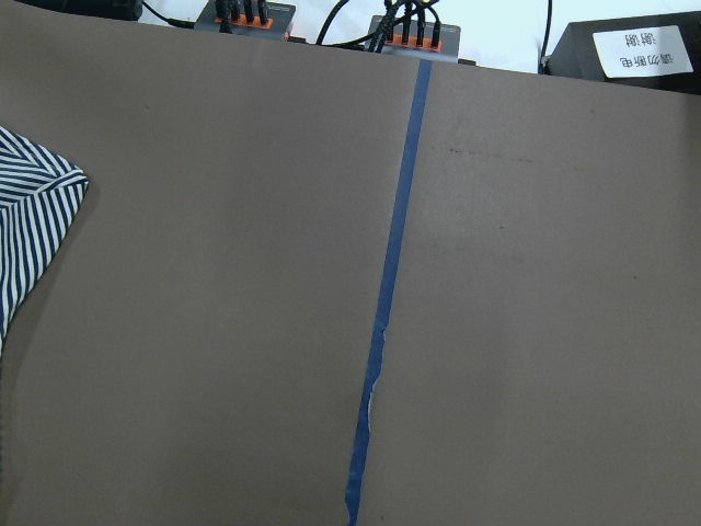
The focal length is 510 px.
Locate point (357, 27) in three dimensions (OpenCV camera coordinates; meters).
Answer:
(0.006, -0.251, 0.544)

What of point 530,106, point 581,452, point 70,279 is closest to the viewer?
point 581,452

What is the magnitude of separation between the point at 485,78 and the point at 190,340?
30.7cm

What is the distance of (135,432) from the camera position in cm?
34.3

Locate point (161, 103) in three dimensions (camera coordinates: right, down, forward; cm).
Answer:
(-15.4, -12.8, 41.1)

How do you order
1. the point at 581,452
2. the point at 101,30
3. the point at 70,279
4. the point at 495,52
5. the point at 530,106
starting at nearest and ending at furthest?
the point at 581,452 < the point at 70,279 < the point at 530,106 < the point at 101,30 < the point at 495,52

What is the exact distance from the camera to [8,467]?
33.9cm

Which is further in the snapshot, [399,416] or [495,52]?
[495,52]

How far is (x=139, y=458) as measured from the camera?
33.9cm

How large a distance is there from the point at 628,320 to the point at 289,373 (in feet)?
0.791

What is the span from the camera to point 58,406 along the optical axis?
0.349m

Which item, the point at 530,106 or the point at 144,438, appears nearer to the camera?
the point at 144,438

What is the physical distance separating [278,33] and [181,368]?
34.6cm

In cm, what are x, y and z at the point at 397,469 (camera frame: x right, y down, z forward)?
(3.0, 13.7, 33.4)

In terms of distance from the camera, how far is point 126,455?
1.113 feet

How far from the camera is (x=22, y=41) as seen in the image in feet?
1.407

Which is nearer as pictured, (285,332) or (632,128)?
(285,332)

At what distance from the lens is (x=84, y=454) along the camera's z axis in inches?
13.39

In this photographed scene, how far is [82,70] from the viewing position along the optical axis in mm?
420

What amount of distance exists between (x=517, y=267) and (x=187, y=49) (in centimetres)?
32.0

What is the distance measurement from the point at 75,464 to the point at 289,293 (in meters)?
0.182

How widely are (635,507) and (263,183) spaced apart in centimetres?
34.0

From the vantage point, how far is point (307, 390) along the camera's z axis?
1.144 feet
